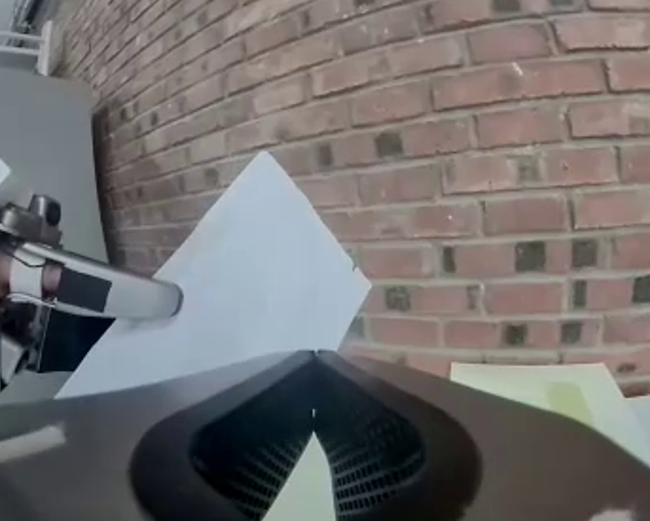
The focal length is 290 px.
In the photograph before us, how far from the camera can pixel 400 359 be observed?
469 millimetres

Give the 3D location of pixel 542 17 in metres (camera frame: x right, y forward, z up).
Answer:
(0.291, 0.239, 0.305)

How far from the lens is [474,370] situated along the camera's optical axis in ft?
1.347

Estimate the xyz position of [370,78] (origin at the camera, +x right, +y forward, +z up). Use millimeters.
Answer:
(68, 362, 263)

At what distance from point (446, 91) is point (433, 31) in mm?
92

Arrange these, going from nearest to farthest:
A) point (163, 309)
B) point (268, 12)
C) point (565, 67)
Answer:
point (163, 309) < point (565, 67) < point (268, 12)

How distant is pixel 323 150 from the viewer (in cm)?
42.6

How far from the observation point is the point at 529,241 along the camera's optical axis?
338mm

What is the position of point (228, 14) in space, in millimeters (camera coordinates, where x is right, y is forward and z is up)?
(-194, 425, 481)

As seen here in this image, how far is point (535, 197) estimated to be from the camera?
1.049 ft

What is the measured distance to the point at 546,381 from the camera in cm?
35.1

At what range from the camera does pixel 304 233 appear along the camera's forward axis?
0.236 meters

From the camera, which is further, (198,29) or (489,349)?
(198,29)

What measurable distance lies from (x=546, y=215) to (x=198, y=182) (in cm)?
62.3

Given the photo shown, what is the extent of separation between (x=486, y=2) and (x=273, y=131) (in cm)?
38.4

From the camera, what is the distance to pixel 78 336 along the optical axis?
0.166 meters

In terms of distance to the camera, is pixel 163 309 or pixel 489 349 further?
pixel 489 349

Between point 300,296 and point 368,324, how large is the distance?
0.279 meters

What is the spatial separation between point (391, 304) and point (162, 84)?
0.696 metres

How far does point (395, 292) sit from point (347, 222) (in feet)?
0.433

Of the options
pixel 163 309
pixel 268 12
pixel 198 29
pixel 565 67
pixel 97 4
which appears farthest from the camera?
pixel 97 4

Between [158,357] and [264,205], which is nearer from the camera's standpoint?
[158,357]

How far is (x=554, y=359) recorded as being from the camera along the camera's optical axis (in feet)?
1.181
